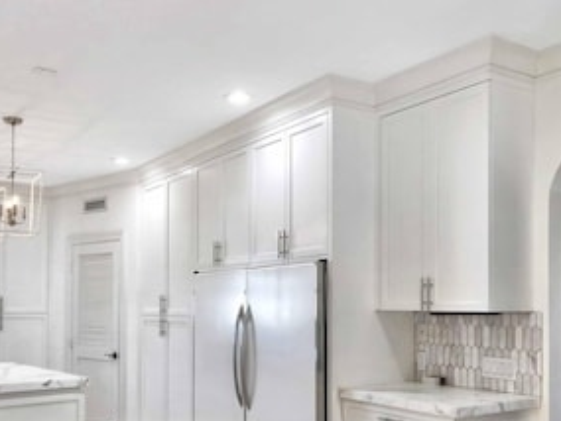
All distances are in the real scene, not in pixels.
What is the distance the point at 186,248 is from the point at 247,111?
4.08ft

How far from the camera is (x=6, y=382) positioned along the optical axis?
3607 mm

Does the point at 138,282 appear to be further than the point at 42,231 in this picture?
No

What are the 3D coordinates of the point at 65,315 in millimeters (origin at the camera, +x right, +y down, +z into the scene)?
(-2193, 1076, 6467)

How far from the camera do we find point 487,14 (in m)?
3.00

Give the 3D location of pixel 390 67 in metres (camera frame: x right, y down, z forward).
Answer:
(0.57, -0.74, 3.61)

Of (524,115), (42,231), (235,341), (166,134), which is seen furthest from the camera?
(42,231)

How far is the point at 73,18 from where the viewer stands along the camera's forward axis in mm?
2945

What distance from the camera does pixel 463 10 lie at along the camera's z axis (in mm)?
2968

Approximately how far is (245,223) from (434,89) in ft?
4.77

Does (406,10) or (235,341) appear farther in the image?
(235,341)

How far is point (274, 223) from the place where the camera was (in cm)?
404

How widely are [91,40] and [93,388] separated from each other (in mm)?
3965

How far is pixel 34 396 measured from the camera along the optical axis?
374cm

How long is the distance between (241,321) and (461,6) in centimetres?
216

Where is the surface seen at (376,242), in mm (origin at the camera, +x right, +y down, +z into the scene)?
(548, 197, 3786)

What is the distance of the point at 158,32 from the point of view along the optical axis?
10.2ft

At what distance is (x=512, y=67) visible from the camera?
3378 mm

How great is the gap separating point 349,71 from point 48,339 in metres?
4.52

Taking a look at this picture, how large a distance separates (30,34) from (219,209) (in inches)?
72.8

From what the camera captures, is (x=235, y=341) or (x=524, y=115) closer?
(x=524, y=115)

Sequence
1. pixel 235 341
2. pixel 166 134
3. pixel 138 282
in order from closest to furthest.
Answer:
pixel 235 341 → pixel 166 134 → pixel 138 282

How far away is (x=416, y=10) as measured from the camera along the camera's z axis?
9.70 feet
